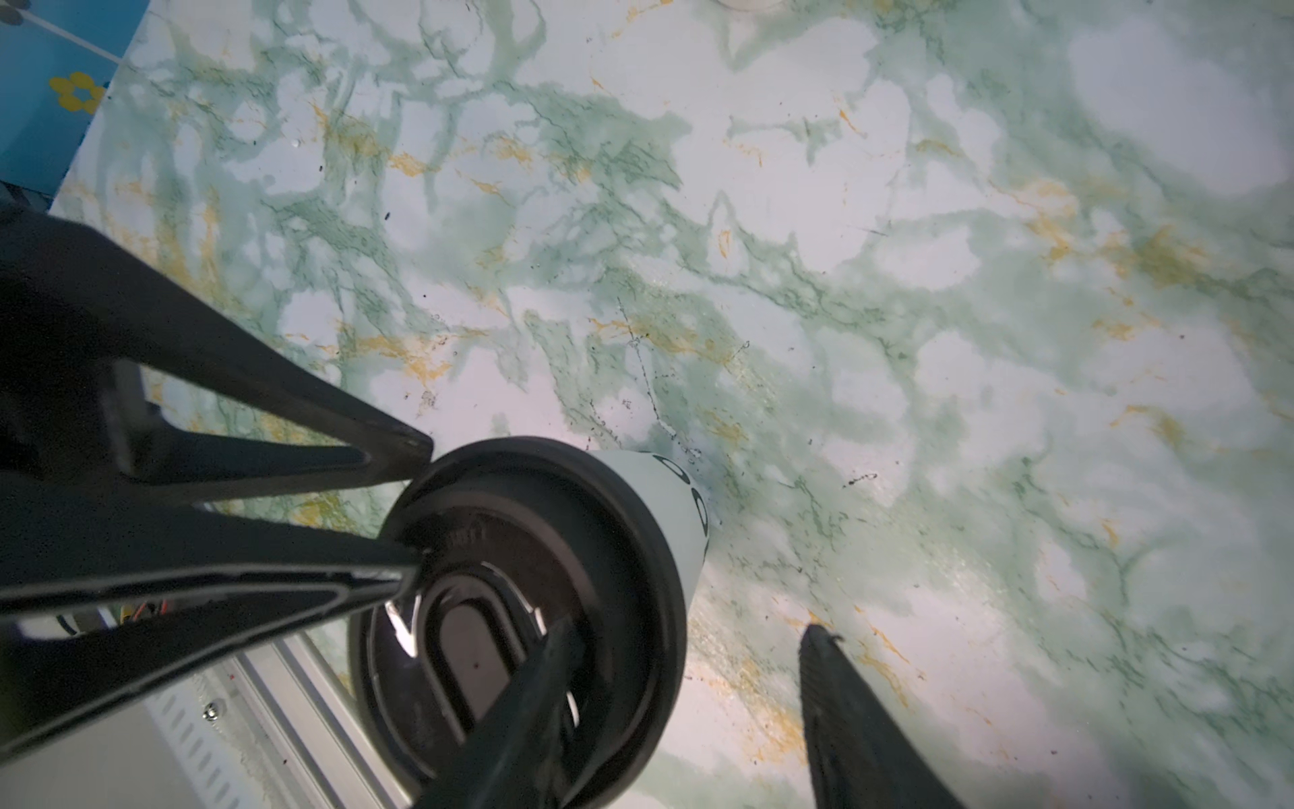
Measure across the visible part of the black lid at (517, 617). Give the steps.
Real size ≈ 7.0 cm
Edges: (396, 602), (685, 638)
Size in pixels = √((685 − 396)² + (638 − 602)²) = 291 px
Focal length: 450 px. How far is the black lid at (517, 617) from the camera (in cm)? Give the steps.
Depth = focal length × real size ÷ size in pixels = 450 × 7.0 ÷ 291 = 10.8 cm
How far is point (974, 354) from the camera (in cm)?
18.6
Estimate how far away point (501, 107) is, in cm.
24.4
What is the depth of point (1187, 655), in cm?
16.7
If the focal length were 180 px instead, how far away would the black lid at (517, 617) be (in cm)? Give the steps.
Depth = focal length × real size ÷ size in pixels = 180 × 7.0 ÷ 291 = 4.3 cm
